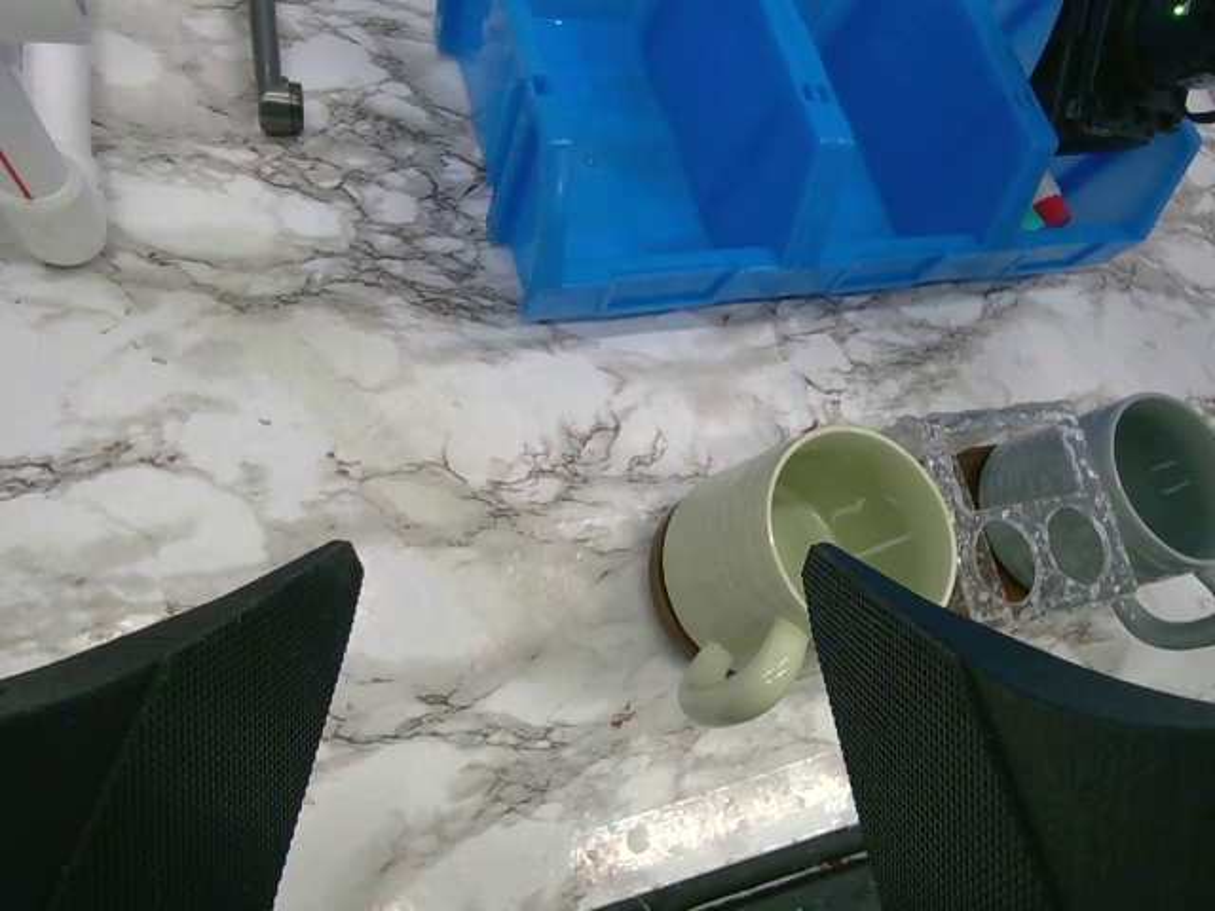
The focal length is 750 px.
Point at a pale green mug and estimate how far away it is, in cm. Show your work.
Position in the image: (845, 488)
Edges: (682, 627), (930, 478)
Size in pixels = sqrt((930 - 682)^2 + (627 - 478)^2) = 289 px
True size ≈ 12.5 cm
Distance = focal length * true size / size in pixels = 750 * 12.5 / 289 = 32.4 cm
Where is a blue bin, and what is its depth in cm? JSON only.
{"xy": [693, 152], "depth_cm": 46.1}
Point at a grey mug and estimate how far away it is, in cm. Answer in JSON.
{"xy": [1149, 441], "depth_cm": 40.0}
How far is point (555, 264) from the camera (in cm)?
34.7
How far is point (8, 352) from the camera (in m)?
0.320
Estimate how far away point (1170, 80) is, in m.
0.414
